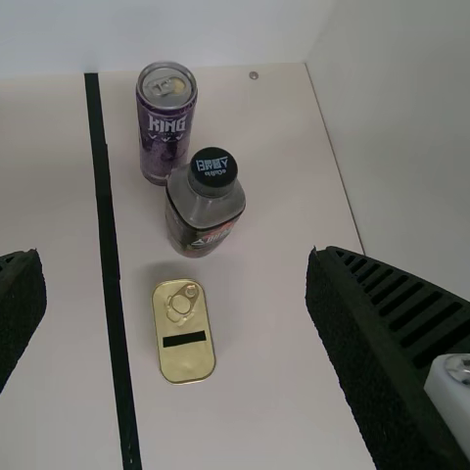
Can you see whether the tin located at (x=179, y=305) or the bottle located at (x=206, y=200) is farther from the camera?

The tin.

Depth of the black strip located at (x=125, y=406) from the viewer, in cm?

39.5 cm.

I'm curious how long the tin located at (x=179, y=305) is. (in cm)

10.0 cm.

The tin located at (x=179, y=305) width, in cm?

5.3 cm.

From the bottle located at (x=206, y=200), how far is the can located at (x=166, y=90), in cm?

11.0 cm.

